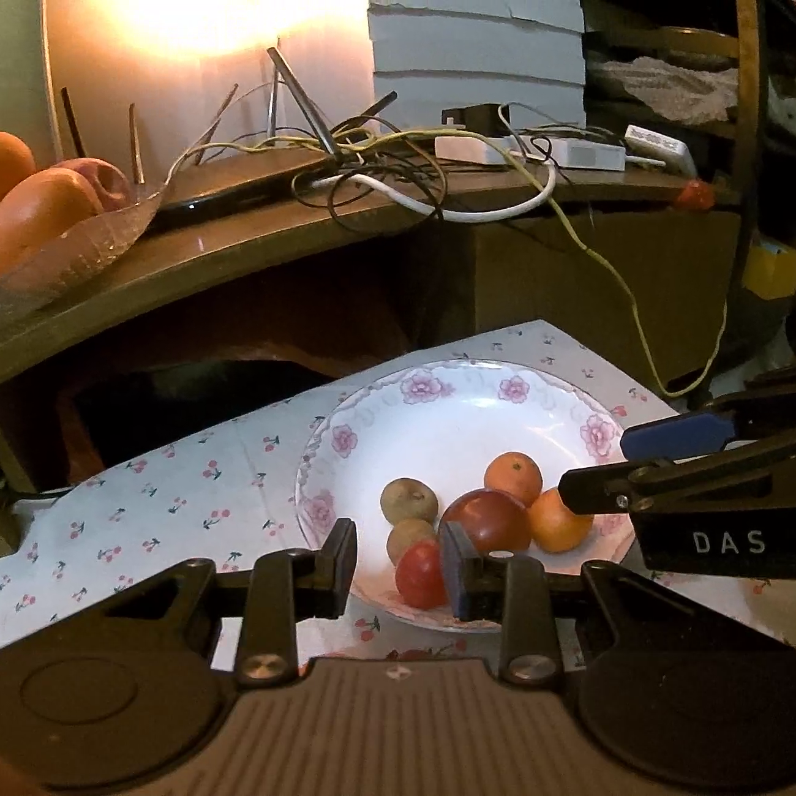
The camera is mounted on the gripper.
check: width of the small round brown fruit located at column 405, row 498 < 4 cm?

yes

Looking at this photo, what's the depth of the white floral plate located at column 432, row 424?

Around 29.1 cm.

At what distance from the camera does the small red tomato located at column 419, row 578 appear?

Roughly 17.9 cm.

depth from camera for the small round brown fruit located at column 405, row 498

Looks like 22.4 cm.

